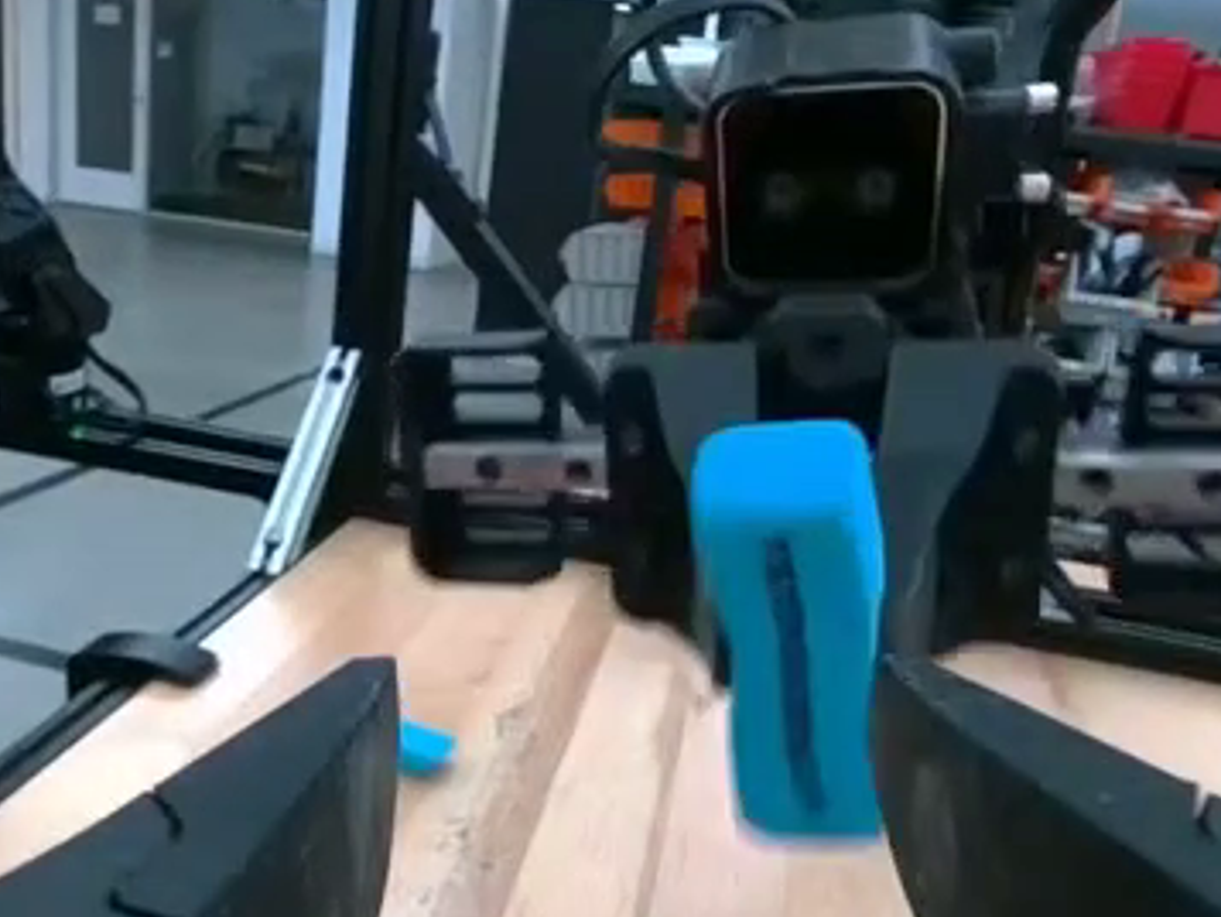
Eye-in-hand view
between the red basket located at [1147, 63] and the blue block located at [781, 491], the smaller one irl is the blue block.
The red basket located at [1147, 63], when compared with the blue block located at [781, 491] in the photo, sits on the right.
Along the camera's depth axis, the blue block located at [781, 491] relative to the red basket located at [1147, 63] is closer.
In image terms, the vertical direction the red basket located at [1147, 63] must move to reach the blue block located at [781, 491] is down.
